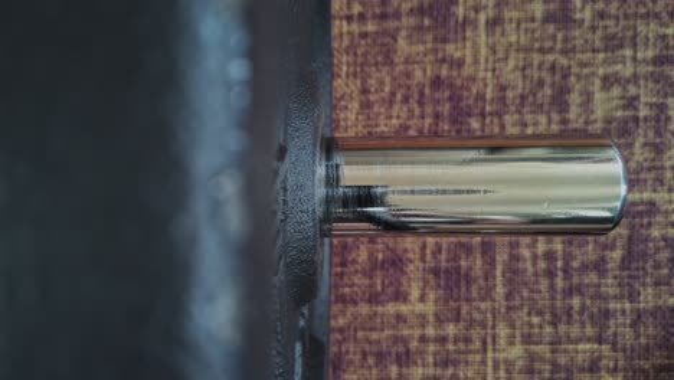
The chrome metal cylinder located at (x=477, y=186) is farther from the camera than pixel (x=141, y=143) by 0.03m.
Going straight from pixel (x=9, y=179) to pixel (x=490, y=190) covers 0.05m.
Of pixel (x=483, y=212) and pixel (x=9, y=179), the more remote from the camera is pixel (x=483, y=212).
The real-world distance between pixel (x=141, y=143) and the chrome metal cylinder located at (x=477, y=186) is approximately 0.04m.
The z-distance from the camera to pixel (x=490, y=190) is 0.12m.
